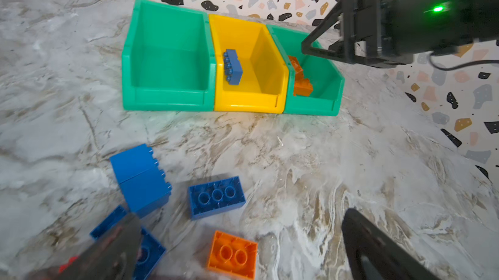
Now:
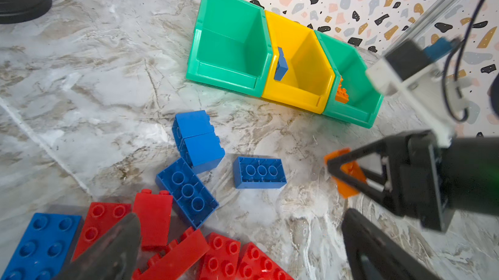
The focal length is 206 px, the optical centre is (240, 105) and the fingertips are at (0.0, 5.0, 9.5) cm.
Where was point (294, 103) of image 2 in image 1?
[251, 109]
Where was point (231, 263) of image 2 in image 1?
out of view
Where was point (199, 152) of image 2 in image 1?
[138, 196]
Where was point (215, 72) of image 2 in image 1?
[155, 96]
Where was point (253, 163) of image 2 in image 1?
[206, 189]
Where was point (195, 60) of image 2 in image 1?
[130, 88]
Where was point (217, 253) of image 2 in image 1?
out of view
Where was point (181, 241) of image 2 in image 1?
out of view
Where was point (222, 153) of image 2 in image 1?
[167, 188]
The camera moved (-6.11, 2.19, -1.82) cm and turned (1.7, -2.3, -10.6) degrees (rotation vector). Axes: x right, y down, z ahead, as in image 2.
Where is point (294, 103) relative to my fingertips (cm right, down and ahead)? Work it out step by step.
Same point in image 1: (251, 109)
Lens distortion: small
With the camera's turn undone = (251, 109) rotated by (-1.7, 2.3, 10.6) degrees = (258, 118)
Shift in x = 258 - 294 = -36 px
Pixels from centre = 258 - 240 = 18 px
Depth = (focal length * move right - pixels from centre * move ahead) / shift = (206 * (-6.11) - 18 * (-1.82)) / (-36) = (-1258.66 - (-32.76)) / (-36) = -1225.9 / (-36) = 34.1 cm
Right of the camera = (x - centre x) * depth / focal length = (294 - 240) * 34.1 / 206 = 8.9 cm
Down from the camera = (y - centre y) * depth / focal length = (103 - 105) * 34.1 / 206 = -0.3 cm
Offset = (right, down, depth) - fingertips = (8.9, -0.3, 34.1) - (0.0, 5.0, 9.5) = (8.9, -5.3, 24.6) cm
Between the fingers? no
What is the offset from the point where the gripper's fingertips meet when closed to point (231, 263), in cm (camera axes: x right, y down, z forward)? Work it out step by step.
Same point in image 1: out of view, so can't triangulate
Estimated depth ~ 18.2 cm
Right of the camera ~ -0.8 cm
Down from the camera ~ 13.2 cm
Offset = (right, down, depth) - fingertips = (-0.8, 13.2, 18.2) - (0.0, 5.0, 9.5) = (-0.8, 8.2, 8.7) cm
Between the fingers? no
